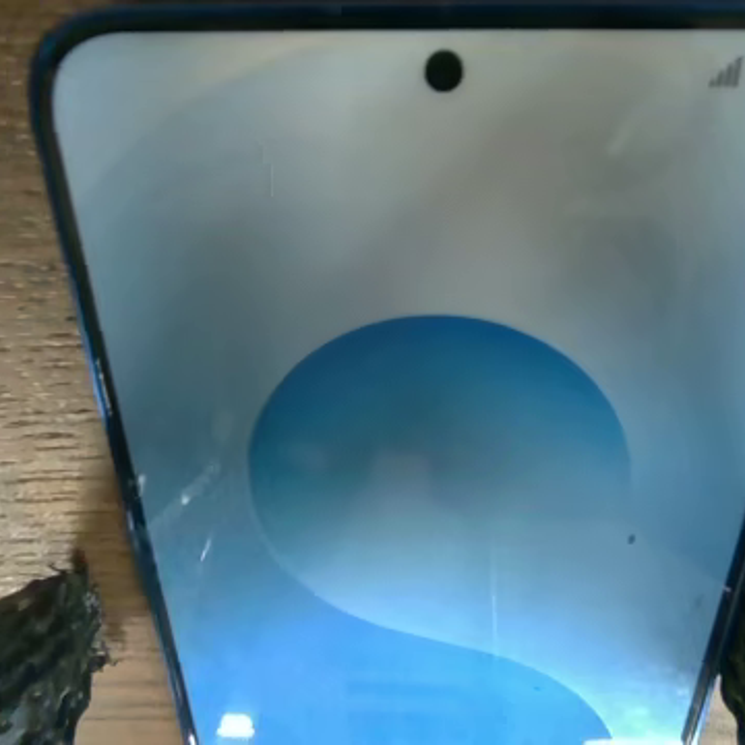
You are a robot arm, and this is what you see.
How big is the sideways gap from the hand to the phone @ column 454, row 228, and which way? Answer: 0.4 cm right
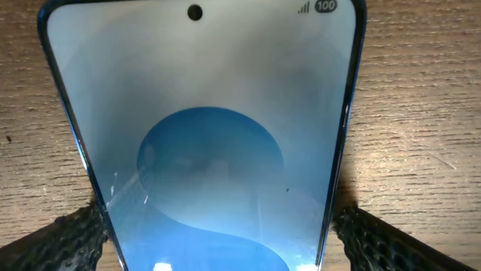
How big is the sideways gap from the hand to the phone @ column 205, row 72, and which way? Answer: 0.4 cm left
